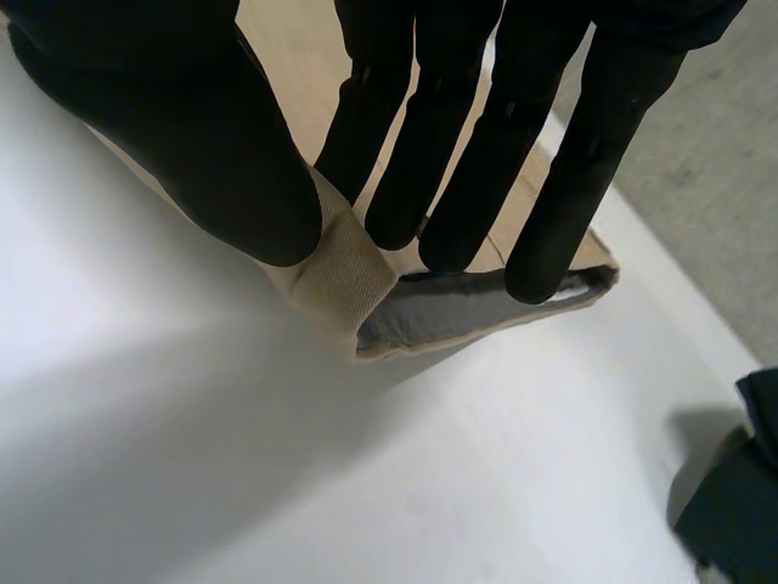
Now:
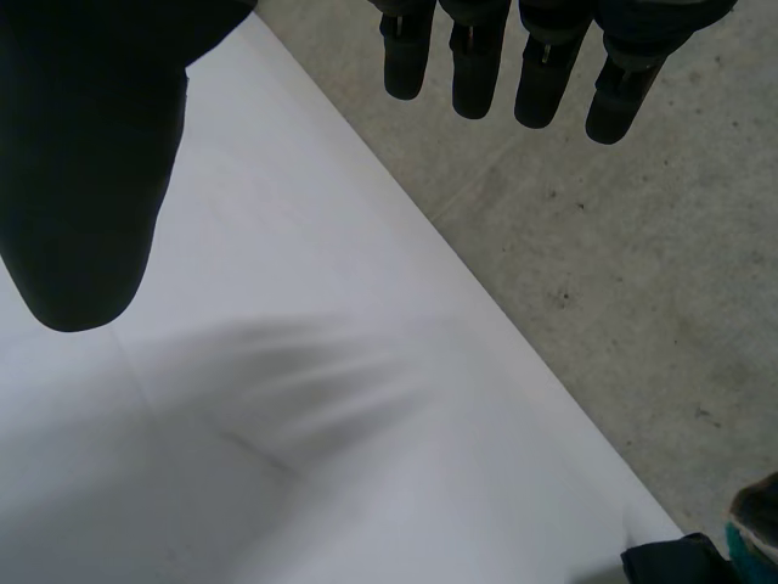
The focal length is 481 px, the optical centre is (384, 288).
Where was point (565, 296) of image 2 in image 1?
[686, 173]
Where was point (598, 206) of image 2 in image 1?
[734, 74]
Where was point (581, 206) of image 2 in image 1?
[713, 77]
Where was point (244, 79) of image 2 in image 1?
out of view
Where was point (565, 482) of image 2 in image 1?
[669, 342]
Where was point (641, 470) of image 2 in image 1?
[750, 340]
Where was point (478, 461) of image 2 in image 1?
[591, 318]
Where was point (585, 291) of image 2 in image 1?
[708, 168]
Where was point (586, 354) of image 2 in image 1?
[703, 232]
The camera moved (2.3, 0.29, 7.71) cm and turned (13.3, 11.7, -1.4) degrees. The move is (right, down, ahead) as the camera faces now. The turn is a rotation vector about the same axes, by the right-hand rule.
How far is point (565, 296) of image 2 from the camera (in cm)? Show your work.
Match in image 1: (686, 173)
Lens distortion: small
With the camera's turn undone = (686, 173) rotated by (-13.3, -11.7, 1.4) degrees = (559, 298)
Disparity in x = 559 - 565 = -6 px, too small to triangulate
Estimated depth ≈ 62.5 cm
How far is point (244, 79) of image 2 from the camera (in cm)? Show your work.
Match in image 1: out of view, so can't triangulate
Estimated depth ≈ 55.0 cm
